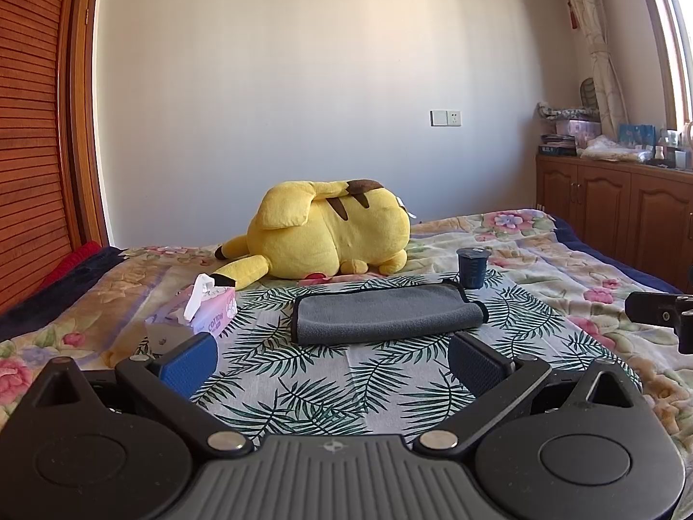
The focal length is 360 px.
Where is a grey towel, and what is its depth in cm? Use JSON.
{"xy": [387, 313], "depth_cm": 54.6}
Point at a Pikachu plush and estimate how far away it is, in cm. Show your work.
Location: (332, 232)
Opposite edges: (309, 181), (317, 273)
Size in the image = √((317 − 309)² + (273 − 181)²) = 92 px
True size ≈ 21.3 cm
Depth = focal length × true size / size in the image = 360 × 21.3 / 92 = 83.3 cm
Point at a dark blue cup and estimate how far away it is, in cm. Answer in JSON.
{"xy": [472, 267], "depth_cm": 62.9}
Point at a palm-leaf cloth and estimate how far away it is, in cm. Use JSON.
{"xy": [332, 381], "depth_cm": 40.3}
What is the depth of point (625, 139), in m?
1.270
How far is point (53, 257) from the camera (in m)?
0.701
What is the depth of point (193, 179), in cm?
172.5
